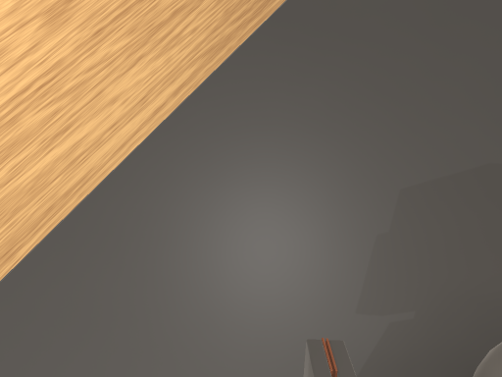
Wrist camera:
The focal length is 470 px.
left/right + up/down from the gripper axis to pixel (369, 283)
Measure in cm. Answer in a sentence.
=> 3.0 cm to the right and 0.2 cm up should do it.
Using the camera on the wrist, should the hand be nudged up or down to point right at pixel (326, 9)? Answer in a sentence.
=> Camera frame says up.
how far is pixel (309, 286) away from the gripper tips
Measure in cm. Answer in a sentence.
=> It measures 6.2 cm.
Is the gripper going to be short of pixel (369, 283) even after moving 10 cm in the direction it points? Answer yes or no.
=> no
In which lateral direction, left or right, does pixel (326, 9) sit relative to the gripper? Tell me briefly.
=> From what I can see, right.
By how much should the gripper move forward to bring its tips level with pixel (326, 9) in cm? Tell me briefly.
=> Estimated 18.5 cm.
